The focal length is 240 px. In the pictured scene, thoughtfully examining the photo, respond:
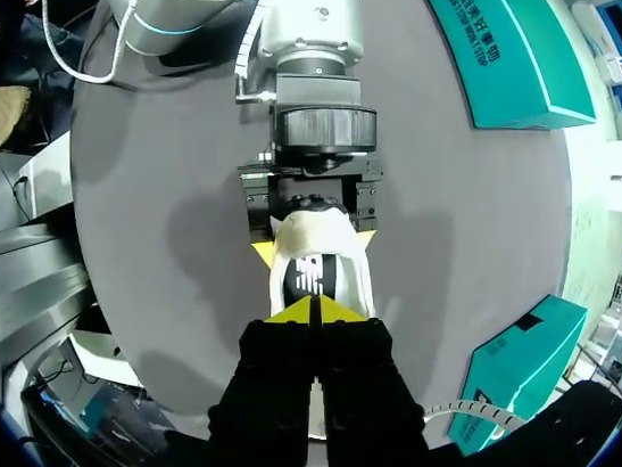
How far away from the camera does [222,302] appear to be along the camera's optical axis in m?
0.28

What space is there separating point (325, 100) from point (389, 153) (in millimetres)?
137

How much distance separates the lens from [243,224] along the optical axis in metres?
0.27

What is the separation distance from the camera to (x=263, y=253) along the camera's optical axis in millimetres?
224

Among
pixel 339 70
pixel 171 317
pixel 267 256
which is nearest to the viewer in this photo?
pixel 339 70

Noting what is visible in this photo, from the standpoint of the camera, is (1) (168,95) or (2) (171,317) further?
(2) (171,317)

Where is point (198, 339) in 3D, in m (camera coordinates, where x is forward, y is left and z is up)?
(0.286, 0.155, -0.151)

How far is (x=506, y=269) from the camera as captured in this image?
32.2cm

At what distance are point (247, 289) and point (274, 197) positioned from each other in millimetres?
115

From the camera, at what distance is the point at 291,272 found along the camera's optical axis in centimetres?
23.2

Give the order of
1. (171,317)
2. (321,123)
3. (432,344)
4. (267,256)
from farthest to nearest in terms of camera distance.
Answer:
(432,344) → (171,317) → (267,256) → (321,123)

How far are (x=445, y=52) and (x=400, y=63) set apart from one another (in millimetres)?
97

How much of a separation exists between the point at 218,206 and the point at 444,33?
1.408 feet

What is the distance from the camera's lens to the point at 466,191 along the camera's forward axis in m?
0.29

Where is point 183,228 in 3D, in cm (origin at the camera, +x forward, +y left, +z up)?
(25.9, 15.2, 0.3)

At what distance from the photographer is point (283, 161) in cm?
19.3

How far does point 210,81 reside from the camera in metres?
0.23

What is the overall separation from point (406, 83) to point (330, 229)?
237 millimetres

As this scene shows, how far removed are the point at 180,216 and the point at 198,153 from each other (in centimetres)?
7.8

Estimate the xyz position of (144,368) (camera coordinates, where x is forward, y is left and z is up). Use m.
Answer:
(0.287, 0.278, -0.236)

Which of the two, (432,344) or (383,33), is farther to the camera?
(432,344)

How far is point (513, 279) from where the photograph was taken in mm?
329

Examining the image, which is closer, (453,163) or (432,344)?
(453,163)
